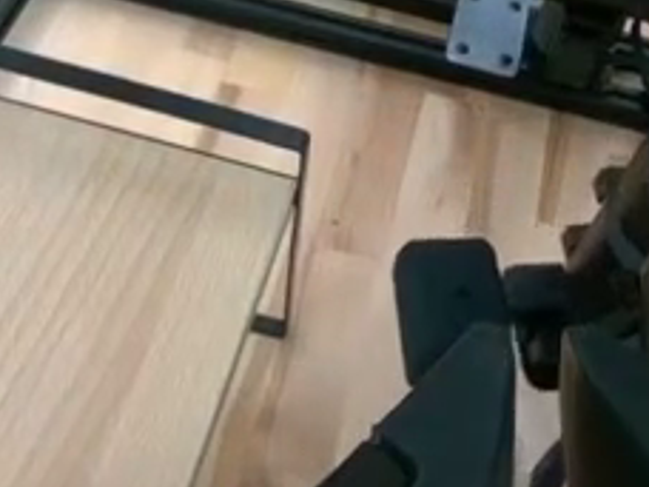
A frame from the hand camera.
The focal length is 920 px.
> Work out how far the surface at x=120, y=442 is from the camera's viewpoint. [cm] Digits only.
33.9
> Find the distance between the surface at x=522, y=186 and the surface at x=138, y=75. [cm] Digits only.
26.0
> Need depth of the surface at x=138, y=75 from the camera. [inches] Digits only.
24.2
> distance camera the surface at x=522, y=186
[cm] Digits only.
59.3
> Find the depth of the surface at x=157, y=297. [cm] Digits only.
36.9
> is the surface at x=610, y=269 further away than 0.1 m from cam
Yep.
